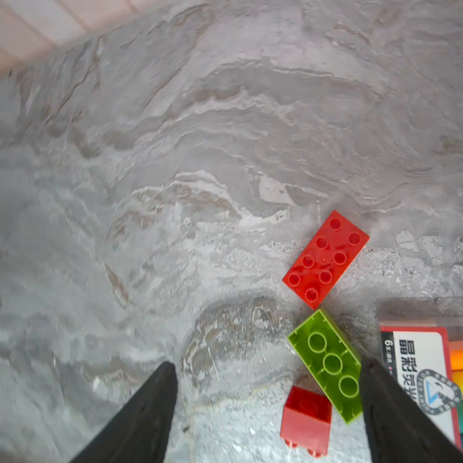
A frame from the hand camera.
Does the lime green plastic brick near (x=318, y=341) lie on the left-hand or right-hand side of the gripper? right
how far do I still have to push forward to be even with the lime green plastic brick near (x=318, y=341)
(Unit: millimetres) 71
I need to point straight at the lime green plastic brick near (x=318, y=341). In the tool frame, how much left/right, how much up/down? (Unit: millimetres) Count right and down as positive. (42, 67)
